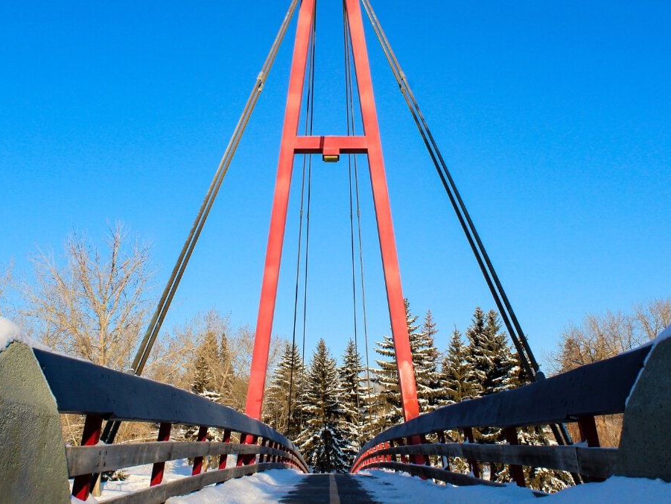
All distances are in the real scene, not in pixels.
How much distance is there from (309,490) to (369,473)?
20.4 ft

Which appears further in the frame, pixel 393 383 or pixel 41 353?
pixel 393 383

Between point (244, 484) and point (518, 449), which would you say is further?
point (244, 484)

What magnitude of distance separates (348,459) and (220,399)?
10.1 meters

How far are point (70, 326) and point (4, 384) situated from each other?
19070 millimetres

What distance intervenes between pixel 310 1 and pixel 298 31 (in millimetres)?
726

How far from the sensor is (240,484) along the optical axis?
234 inches

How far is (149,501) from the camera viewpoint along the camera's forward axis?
325cm

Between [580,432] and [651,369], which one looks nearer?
[651,369]

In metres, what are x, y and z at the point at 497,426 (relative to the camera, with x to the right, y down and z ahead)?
(0.85, 0.92, 3.58)

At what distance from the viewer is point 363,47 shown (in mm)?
12650

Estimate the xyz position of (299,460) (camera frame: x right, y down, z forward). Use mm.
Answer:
(-824, 4767, 15461)

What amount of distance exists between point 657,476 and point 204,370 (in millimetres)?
39021

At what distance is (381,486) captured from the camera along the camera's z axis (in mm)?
7316

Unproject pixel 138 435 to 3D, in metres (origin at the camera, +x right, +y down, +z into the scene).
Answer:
(-6.15, 5.69, 20.88)

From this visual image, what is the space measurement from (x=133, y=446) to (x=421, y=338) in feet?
129

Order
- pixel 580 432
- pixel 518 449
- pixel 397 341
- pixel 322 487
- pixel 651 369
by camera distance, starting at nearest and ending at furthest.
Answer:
pixel 651 369
pixel 580 432
pixel 518 449
pixel 322 487
pixel 397 341

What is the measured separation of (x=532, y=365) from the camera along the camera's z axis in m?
5.59

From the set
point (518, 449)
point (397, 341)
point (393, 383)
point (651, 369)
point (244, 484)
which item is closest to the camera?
point (651, 369)

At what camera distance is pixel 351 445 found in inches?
1773

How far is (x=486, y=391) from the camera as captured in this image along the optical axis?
32.1m

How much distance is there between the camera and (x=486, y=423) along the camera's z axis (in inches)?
146

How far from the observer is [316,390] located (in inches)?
1782
